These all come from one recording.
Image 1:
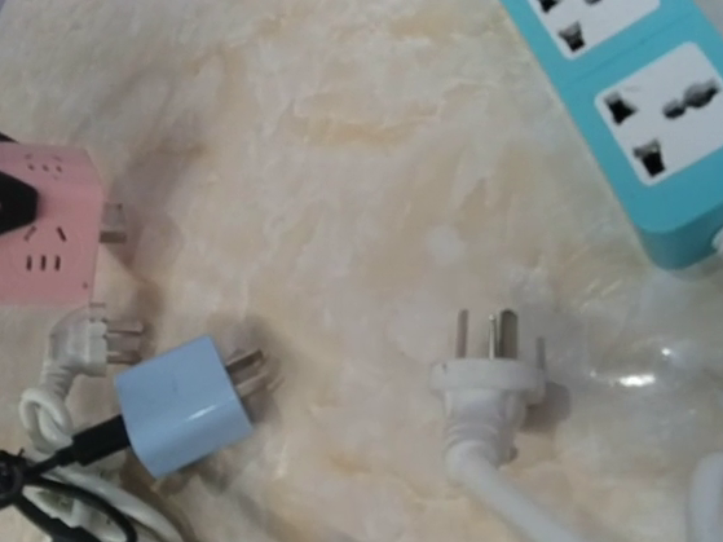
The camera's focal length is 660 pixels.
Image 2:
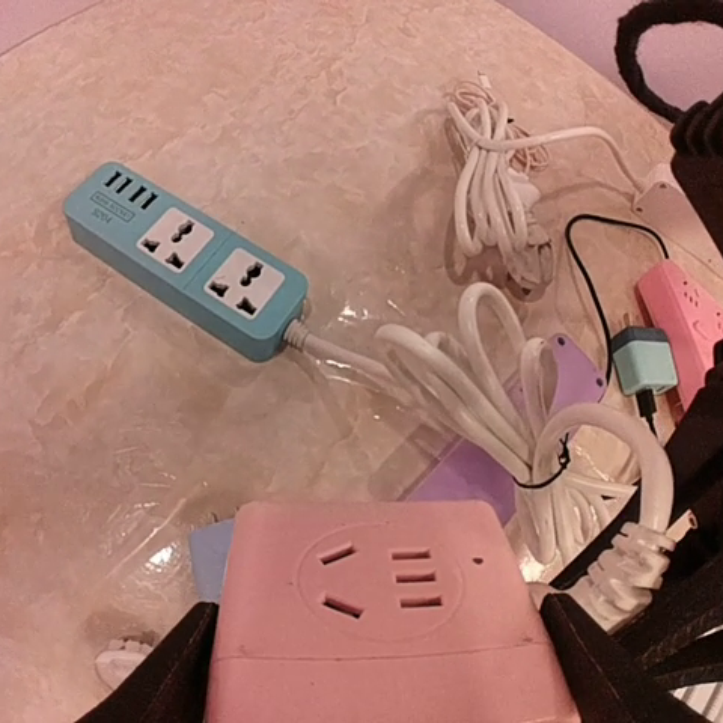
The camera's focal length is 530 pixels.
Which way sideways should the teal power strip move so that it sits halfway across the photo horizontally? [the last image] Right
